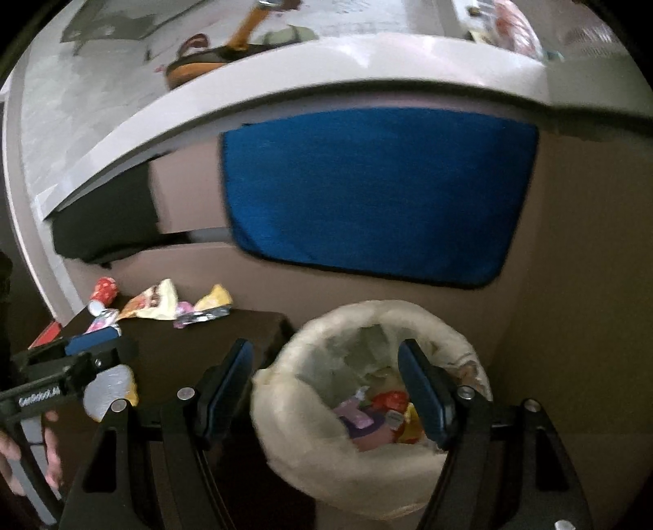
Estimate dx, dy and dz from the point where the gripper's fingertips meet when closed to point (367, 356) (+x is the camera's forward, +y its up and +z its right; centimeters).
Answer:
(21.5, -7.9, 6.1)

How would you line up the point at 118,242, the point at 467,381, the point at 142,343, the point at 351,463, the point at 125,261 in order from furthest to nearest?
the point at 125,261 → the point at 118,242 → the point at 142,343 → the point at 467,381 → the point at 351,463

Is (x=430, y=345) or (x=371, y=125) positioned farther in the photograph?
(x=430, y=345)

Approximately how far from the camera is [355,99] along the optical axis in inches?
8.52

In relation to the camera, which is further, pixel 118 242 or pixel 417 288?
pixel 118 242

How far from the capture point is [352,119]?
22.1cm

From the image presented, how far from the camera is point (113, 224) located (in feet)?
1.17

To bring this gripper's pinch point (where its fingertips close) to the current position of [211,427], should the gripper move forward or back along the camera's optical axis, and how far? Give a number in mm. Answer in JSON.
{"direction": "back", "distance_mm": 67}

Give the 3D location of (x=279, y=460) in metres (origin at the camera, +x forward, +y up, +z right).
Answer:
(0.190, -0.177, -0.043)

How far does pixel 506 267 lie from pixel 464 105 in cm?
20.7

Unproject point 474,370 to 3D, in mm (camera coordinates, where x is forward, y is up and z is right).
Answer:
(217, -100, 158)

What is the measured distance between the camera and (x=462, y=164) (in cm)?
21.6

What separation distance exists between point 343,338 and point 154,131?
38.5 centimetres

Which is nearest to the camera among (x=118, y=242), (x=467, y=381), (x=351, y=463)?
(x=351, y=463)

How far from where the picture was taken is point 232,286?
388 millimetres

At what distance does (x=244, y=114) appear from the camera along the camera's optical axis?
0.25m

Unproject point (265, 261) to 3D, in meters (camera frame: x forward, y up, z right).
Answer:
(0.347, 0.021, -0.083)

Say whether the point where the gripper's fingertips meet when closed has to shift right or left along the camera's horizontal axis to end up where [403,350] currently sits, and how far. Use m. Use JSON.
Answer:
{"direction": "right", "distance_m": 0.034}

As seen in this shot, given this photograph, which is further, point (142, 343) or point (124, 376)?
point (142, 343)

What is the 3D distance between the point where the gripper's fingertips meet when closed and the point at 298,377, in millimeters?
144

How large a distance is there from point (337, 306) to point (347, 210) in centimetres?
14.6

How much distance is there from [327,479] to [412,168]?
1.010 ft

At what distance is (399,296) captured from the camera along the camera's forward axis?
12.93 inches

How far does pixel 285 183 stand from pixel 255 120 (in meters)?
0.09

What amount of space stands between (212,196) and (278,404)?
10.75 inches

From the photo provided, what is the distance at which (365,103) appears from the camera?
21.7 cm

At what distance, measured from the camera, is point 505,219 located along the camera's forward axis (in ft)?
0.76
